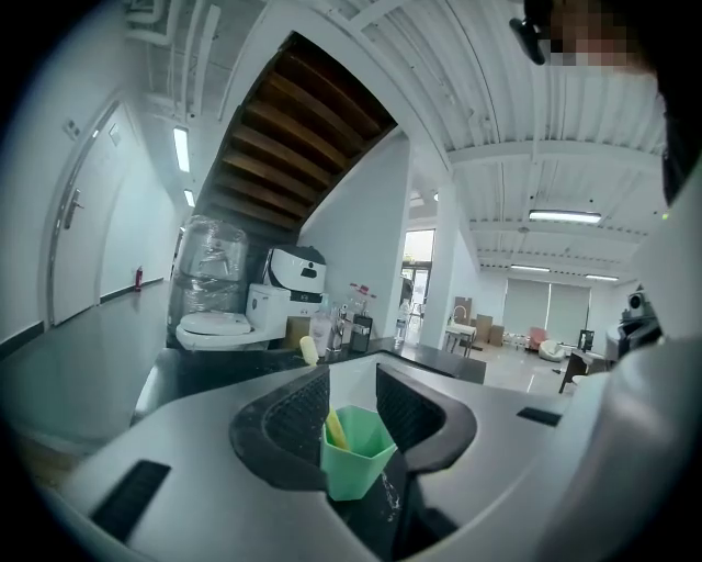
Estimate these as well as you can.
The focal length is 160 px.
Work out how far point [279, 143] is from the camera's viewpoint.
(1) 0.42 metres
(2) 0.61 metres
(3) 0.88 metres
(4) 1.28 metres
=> 4
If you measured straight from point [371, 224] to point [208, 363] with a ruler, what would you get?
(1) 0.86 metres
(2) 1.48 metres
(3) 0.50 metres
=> 2
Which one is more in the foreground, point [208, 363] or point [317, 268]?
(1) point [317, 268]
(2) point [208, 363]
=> 2
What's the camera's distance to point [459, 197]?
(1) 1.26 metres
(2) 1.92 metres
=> 2
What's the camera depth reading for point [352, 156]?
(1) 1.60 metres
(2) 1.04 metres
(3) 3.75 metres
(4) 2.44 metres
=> 1
